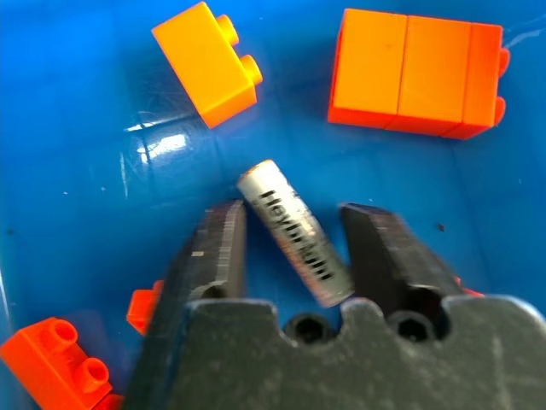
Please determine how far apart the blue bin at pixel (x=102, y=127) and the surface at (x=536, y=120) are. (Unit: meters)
0.142

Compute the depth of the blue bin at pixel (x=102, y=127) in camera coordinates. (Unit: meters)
0.113

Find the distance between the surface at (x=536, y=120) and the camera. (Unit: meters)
0.106

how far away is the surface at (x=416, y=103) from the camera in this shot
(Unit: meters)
0.092

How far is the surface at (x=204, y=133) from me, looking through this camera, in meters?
0.112

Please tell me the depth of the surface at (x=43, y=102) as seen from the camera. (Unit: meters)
0.114

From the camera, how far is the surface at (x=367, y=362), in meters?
0.048

